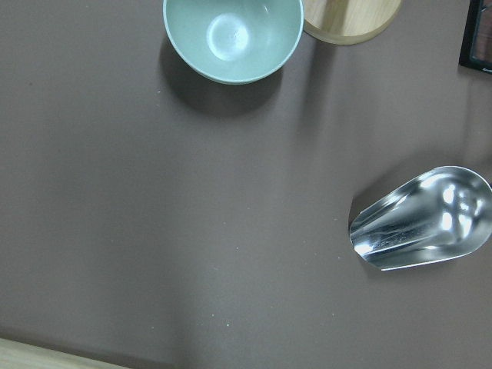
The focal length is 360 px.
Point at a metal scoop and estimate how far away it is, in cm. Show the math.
Location: (434, 219)
Edges: (406, 183), (441, 260)
Size in pixels = sqrt((441 - 406)**2 + (260 - 183)**2) = 85 px
Physical size ~ 9.4 cm
Distance from the camera = focal length * physical size / size in pixels = 360 * 9.4 / 85 = 39.8 cm
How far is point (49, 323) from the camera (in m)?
0.365
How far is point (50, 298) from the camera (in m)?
0.366
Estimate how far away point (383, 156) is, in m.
0.409
